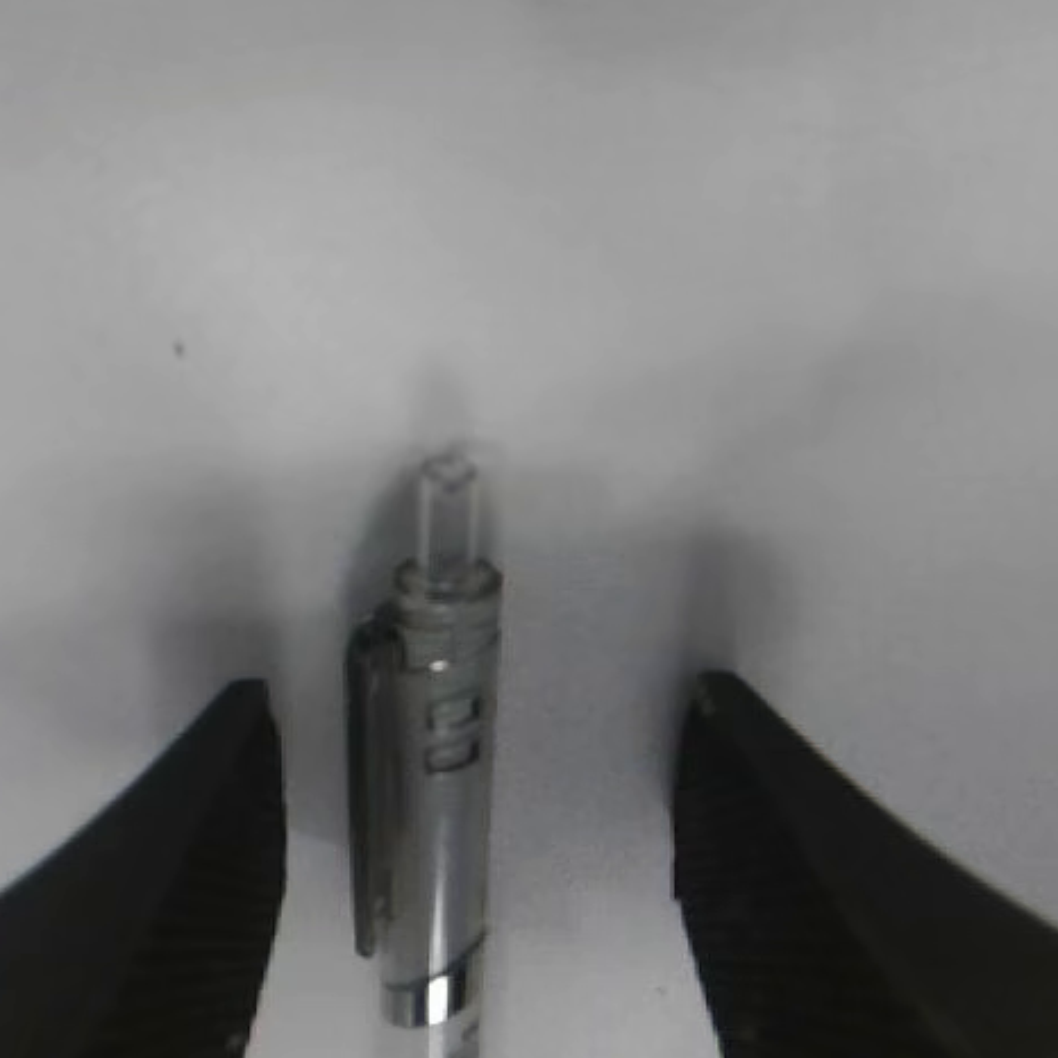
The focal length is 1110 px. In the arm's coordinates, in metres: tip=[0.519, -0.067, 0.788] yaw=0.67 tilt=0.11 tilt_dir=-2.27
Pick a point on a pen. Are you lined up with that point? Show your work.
Pen: at (437, 816)
Going straight down, the gripper lands at: (472, 708)
Gap right in the picture ≈ -0.004 m
Gap up in the picture ≈ -0.006 m
Picture right, in the arm's axes = (cos(yaw), sin(yaw)) = (cos(0.67), sin(0.67)) = (0.784, 0.621)
Picture up, in the arm's axes = (-sin(yaw), cos(yaw)) = (-0.621, 0.784)
Move = gap right * picture right + gap up * picture up = -0.004 * (0.784, 0.621) + (-0.006) * (-0.621, 0.784) = (0.001, -0.007) m
New position = tip + move = (0.519, -0.067) + (0.001, -0.007) = (0.520, -0.074) m
Length of the move = sqrt(0.001^2 + (-0.007)^2) = 0.007 m
Lined up (within 0.02 m)? 0.007 < 0.02, so yes
